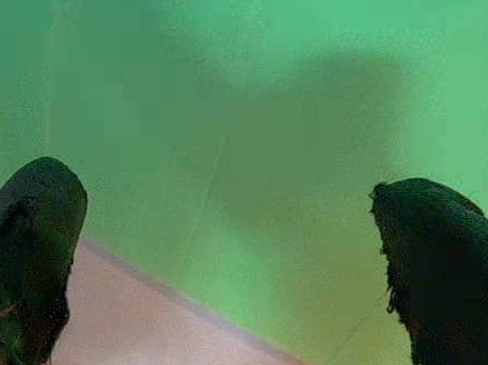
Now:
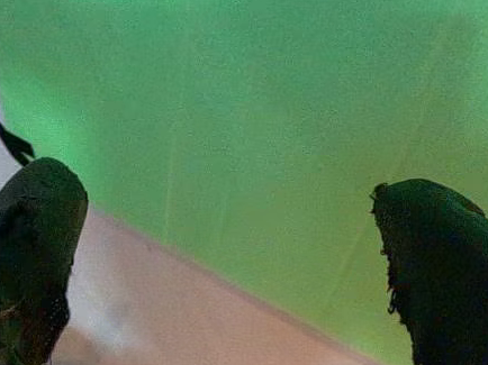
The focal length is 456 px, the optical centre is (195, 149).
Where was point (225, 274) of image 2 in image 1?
[99, 236]
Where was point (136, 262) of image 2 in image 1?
hidden
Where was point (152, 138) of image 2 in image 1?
[31, 102]
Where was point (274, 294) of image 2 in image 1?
[140, 253]
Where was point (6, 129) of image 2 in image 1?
out of view
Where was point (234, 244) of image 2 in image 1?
[105, 205]
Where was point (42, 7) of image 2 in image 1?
out of view
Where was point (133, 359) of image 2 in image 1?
hidden
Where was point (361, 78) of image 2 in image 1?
[191, 45]
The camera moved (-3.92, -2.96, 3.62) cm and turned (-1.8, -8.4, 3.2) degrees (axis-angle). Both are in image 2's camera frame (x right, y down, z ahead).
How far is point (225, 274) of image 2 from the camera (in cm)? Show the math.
Match in image 1: (99, 236)
Lens distortion: small
Without the rotation = (99, 236) rotated by (1.8, 8.4, -3.2) degrees = (172, 223)
Parallax in x = 172 - 225 = -53 px
Pixels from centre = 172 - 195 = -23 px
Depth = (focal length · move right - pixels from centre · move ahead) / parallax = (456 · (-3.92) - (-23) · 3.62) / (-53) = (-1787.52 - (-83.26)) / (-53) = -1704.26 / (-53) = 32.2 cm
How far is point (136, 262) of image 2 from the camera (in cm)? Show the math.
Match in image 1: hidden, so can't triangulate
Depth by eye ≈ 37.9 cm
